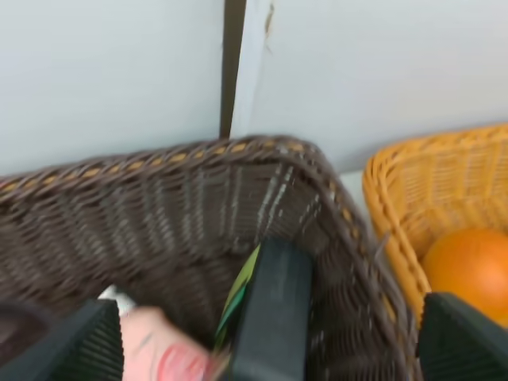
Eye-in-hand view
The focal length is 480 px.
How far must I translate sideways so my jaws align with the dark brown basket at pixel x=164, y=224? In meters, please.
0.069 meters to the left
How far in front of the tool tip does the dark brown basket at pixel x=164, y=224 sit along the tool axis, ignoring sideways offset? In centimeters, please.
20.7 centimeters
